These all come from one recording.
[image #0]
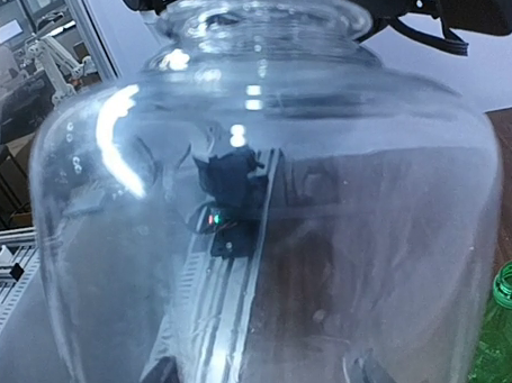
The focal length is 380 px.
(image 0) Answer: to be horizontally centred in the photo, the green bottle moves left.
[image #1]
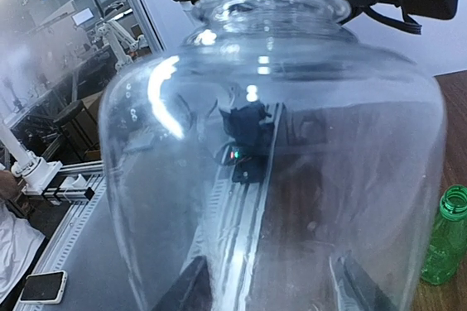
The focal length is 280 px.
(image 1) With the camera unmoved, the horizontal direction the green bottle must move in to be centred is left.
